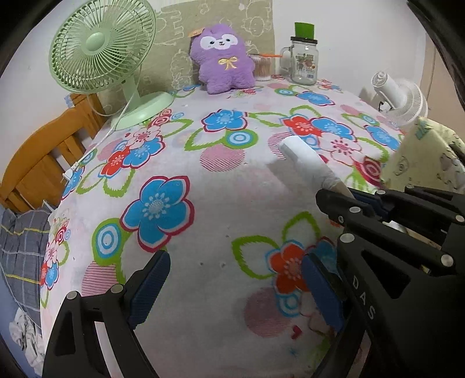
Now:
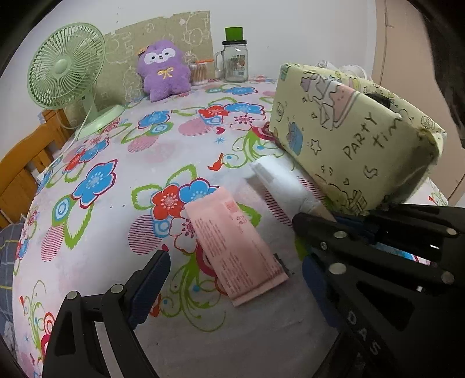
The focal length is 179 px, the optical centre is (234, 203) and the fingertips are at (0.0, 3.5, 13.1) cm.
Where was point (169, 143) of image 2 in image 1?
[264, 168]
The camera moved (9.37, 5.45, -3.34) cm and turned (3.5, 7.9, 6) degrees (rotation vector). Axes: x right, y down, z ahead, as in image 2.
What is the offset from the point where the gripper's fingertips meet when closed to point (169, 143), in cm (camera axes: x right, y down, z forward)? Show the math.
In image 1: (264, 168)
Lens distortion: too large to triangulate
Depth ≈ 22.9 cm
Right of the camera ≈ -9.1 cm
Down from the camera ≈ -8.3 cm
Offset = (right, down, depth) − fingertips = (-9.1, -8.3, 22.9) − (0.0, 3.5, 13.1) = (-9.1, -11.8, 9.8) cm
Is that point where the fingertips would close? no
